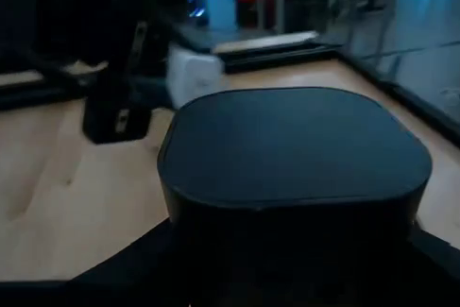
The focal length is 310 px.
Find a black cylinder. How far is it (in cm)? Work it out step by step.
Position in the image: (295, 166)
Opposite edges: (169, 212), (416, 210)
Span in the image = sqrt((416 - 169)^2 + (212 - 210)^2) = 247 px
Physical span ≈ 5.3 cm
Depth = focal length * physical span / span in the image = 310 * 5.3 / 247 = 6.7 cm
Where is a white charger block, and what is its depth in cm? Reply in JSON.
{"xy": [195, 70], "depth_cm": 19.9}
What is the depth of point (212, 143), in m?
0.072
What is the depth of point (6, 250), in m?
0.296
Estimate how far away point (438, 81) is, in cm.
251.5
